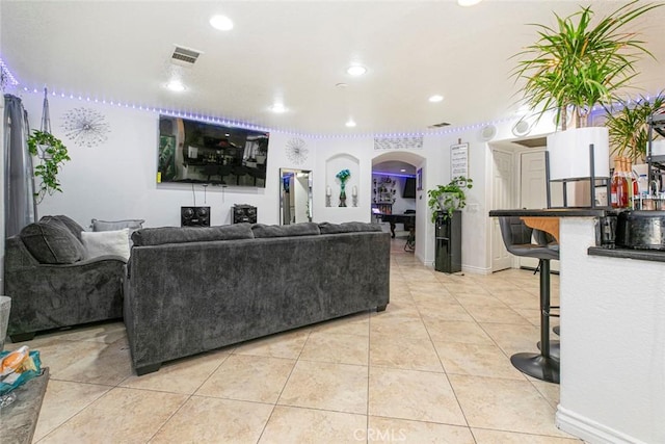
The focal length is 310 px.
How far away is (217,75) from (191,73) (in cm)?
27

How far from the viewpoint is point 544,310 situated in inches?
80.6

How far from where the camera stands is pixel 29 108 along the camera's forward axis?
3891 millimetres

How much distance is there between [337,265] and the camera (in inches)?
110

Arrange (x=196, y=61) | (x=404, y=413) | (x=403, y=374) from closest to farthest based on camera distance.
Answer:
(x=404, y=413) < (x=403, y=374) < (x=196, y=61)

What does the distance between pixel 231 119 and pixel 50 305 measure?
3611 millimetres

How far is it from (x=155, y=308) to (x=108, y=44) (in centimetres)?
244

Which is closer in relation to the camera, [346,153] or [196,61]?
[196,61]

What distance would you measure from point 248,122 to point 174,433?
4.78 meters

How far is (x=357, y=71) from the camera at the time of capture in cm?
322

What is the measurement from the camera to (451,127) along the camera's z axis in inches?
210

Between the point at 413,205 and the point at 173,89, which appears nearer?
the point at 173,89

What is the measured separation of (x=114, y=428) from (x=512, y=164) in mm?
6266

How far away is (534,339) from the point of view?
2.53 m

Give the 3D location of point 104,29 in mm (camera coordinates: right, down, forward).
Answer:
(-1871, -1577, 2555)

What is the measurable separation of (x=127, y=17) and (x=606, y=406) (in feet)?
12.4

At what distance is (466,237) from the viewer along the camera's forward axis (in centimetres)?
538

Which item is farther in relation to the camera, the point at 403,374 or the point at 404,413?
the point at 403,374

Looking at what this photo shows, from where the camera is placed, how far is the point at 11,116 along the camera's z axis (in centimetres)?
337

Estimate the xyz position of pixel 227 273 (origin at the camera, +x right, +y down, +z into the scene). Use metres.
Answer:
(-0.76, 0.37, 2.23)

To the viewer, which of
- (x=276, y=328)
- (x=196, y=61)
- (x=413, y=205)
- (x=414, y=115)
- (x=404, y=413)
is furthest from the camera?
(x=413, y=205)

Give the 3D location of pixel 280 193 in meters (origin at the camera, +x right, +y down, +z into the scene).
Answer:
(-1.01, -0.54, 6.00)

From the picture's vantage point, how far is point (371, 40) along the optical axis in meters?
2.64
